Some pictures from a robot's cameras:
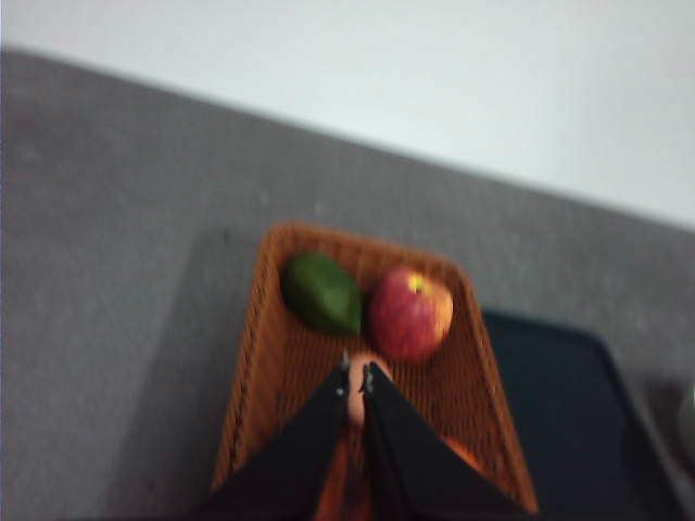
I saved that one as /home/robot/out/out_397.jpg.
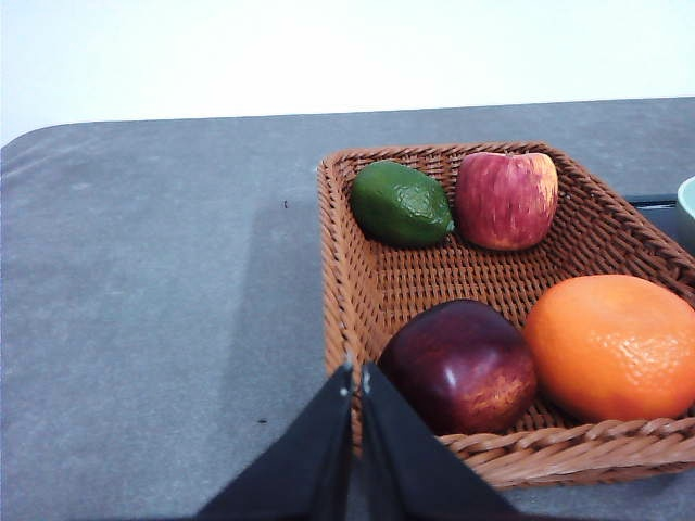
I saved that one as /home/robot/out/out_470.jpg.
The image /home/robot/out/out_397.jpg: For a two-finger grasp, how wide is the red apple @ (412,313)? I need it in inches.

2.7 inches

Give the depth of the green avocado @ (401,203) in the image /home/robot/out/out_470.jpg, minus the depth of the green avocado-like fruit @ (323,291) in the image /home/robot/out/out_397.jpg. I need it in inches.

-2.1 inches

